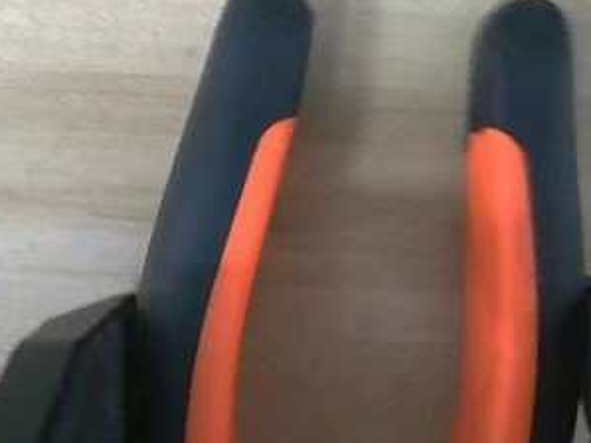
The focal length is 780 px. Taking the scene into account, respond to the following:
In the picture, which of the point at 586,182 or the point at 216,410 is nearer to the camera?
the point at 216,410

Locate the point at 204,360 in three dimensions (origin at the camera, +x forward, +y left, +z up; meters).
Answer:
(0.088, 0.010, -0.016)

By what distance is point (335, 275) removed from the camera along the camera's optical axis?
10.8 centimetres

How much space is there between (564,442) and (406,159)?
0.043 meters

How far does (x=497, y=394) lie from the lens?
0.283 feet

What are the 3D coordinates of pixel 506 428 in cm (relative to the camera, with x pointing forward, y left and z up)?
(8.5, -2.3, -2.3)

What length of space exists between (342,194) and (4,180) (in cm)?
4.8

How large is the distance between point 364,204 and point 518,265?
0.025m

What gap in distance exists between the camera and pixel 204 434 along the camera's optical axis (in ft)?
0.284

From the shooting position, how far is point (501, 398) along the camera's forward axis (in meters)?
0.086

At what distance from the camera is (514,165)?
3.89 inches

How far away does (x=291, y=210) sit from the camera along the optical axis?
0.111 metres

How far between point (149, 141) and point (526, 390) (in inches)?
2.39

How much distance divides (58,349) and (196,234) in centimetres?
2.2

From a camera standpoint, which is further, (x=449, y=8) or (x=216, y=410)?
(x=449, y=8)

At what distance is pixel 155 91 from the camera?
112 millimetres

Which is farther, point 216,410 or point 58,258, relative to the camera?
point 58,258

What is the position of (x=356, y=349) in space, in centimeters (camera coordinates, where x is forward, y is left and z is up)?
(10.6, -0.8, -1.7)

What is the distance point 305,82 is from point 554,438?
2.30 inches

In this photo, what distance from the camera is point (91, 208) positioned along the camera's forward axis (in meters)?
0.110

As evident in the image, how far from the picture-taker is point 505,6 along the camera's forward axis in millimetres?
109
